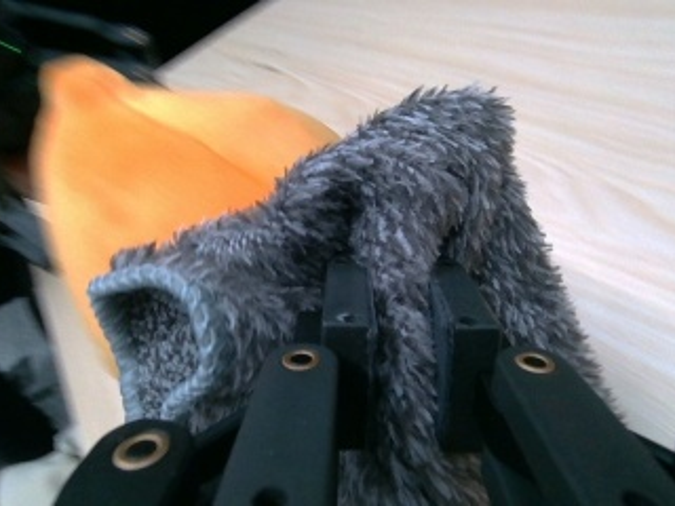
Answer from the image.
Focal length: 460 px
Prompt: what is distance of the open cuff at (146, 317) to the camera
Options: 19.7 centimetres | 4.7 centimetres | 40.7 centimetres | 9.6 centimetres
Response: 9.6 centimetres

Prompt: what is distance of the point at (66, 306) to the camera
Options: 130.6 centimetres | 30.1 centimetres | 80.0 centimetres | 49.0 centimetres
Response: 30.1 centimetres

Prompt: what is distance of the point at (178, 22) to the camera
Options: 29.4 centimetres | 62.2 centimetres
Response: 62.2 centimetres

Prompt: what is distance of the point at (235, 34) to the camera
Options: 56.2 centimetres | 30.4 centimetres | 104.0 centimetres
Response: 56.2 centimetres

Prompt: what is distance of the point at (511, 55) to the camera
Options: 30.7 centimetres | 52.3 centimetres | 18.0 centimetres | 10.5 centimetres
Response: 30.7 centimetres

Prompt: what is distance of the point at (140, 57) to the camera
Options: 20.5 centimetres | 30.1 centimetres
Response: 20.5 centimetres

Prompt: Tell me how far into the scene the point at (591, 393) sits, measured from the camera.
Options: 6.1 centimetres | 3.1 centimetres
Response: 6.1 centimetres

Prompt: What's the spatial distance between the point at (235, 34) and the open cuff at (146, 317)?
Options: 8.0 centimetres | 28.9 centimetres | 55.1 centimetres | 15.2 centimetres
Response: 55.1 centimetres

